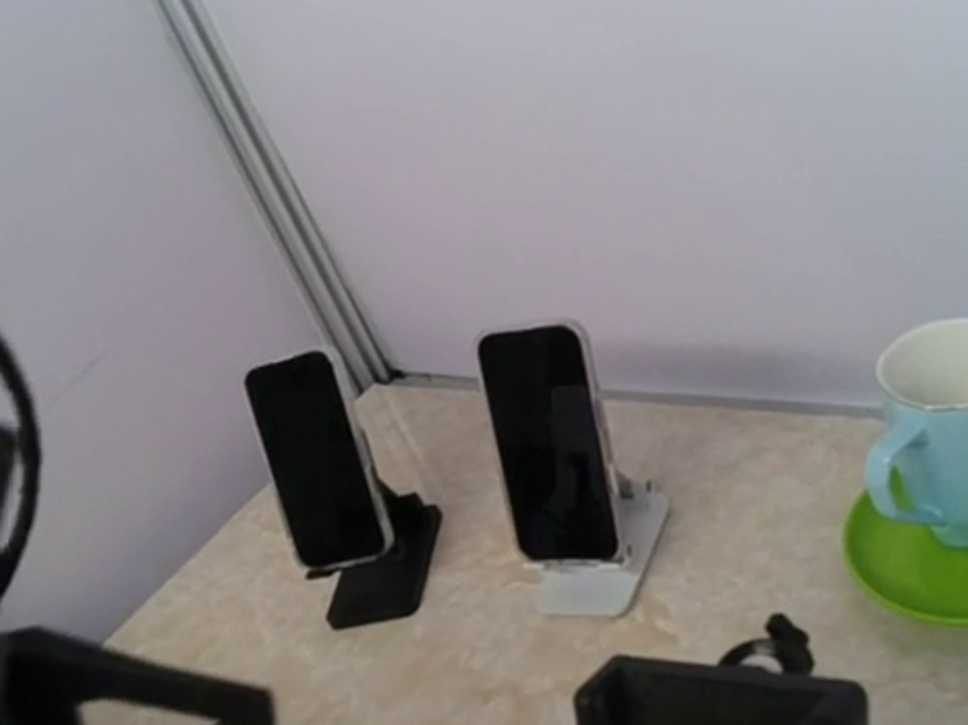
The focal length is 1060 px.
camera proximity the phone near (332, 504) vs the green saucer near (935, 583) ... green saucer
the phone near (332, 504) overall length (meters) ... 0.145
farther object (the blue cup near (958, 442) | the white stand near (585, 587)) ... white stand
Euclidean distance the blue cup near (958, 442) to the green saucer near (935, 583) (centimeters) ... 9.2
